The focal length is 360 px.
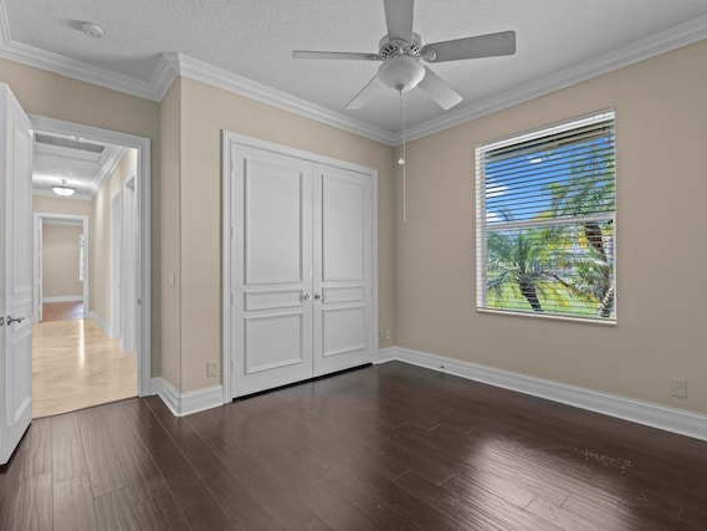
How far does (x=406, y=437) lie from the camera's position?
252 cm

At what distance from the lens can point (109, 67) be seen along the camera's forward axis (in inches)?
122

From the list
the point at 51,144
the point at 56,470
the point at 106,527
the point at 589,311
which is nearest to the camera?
the point at 106,527

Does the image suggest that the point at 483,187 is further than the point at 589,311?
Yes

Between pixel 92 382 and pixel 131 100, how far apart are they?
2777mm

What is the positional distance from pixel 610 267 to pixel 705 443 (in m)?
1.30

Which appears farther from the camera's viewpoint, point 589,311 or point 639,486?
point 589,311

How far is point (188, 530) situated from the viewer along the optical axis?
1.68 meters

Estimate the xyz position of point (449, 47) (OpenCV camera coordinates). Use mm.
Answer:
(527, -1190, 1971)

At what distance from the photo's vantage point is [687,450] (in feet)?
7.27

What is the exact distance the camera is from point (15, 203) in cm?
241

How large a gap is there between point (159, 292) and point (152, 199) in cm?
86

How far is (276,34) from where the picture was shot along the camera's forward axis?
2.63 m

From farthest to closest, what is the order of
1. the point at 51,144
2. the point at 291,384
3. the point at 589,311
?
the point at 51,144 → the point at 291,384 → the point at 589,311

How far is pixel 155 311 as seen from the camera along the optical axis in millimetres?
3436

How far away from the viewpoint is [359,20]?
8.03 feet

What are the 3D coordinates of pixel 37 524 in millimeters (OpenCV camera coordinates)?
(-1449, 1191, 1750)

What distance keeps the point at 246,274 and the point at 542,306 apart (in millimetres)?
2734

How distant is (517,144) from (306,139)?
2118 millimetres

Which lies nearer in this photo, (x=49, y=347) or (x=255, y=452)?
(x=255, y=452)

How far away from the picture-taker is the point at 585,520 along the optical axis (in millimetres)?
1636

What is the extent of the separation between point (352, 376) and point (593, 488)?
2.45m

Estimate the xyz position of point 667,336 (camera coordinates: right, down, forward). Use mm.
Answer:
(2274, 512, 2527)
